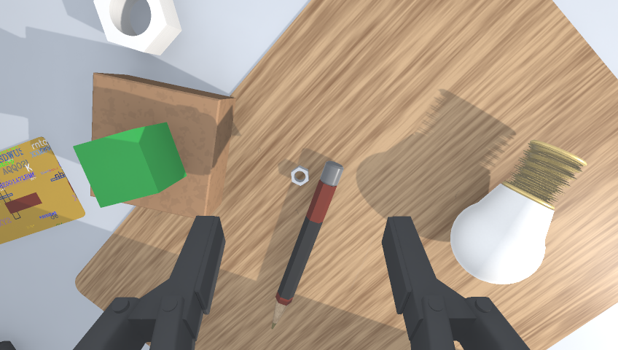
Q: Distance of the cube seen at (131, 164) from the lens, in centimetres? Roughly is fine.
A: 13 cm.
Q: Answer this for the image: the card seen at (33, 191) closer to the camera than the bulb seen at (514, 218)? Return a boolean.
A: False
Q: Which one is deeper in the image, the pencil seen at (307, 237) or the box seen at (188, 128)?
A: The pencil.
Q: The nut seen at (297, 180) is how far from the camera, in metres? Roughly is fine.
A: 0.19 m.
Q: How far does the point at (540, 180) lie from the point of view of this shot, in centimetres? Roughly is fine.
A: 15 cm.
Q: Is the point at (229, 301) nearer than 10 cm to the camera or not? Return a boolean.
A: False
